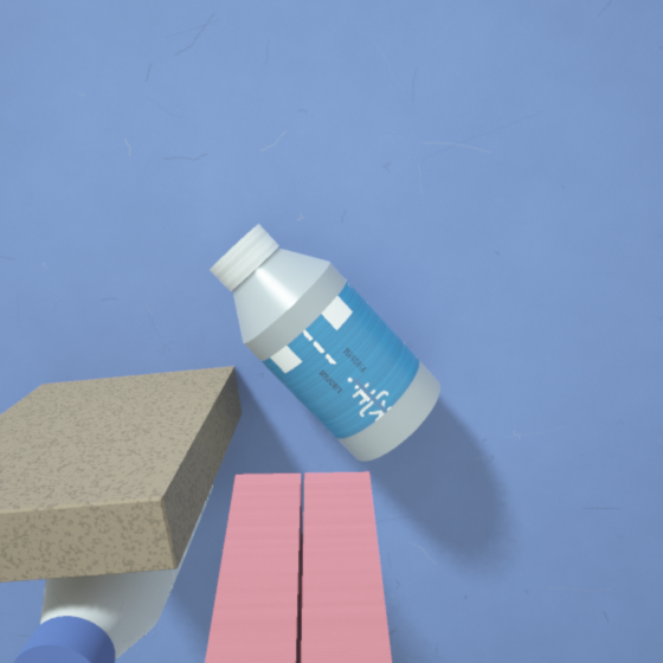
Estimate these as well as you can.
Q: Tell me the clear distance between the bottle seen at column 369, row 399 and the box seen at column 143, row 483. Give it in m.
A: 0.022 meters
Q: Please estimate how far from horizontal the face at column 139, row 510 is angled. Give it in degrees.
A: 0°
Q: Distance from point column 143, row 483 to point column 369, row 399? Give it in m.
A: 0.100 meters
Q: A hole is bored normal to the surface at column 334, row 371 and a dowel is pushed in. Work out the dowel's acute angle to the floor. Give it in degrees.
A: 89°
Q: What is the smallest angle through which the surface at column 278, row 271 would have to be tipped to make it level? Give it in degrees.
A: 46°
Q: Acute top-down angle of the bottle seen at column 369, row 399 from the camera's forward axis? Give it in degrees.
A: 47°
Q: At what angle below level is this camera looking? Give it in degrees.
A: 74°
